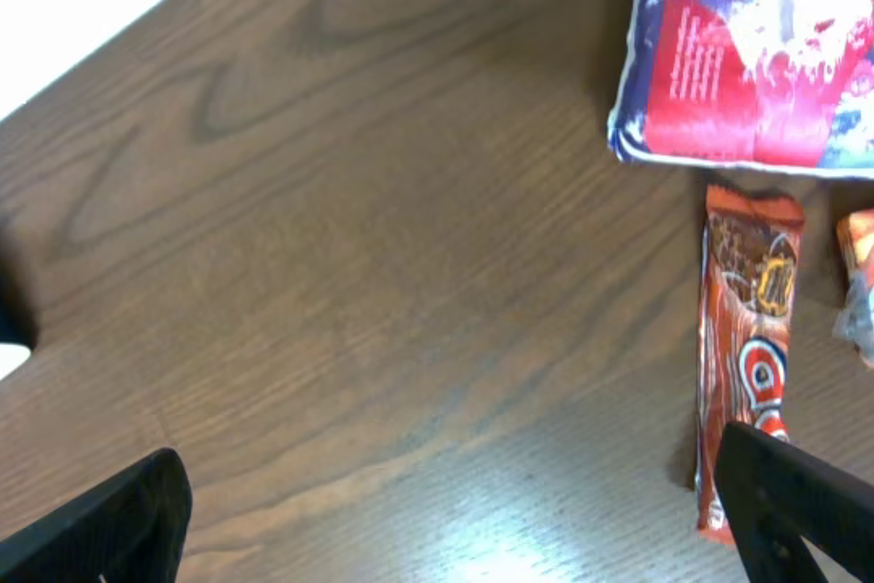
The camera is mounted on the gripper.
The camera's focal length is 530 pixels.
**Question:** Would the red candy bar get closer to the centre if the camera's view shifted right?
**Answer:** Yes.

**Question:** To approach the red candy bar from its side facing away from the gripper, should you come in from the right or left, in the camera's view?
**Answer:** Right.

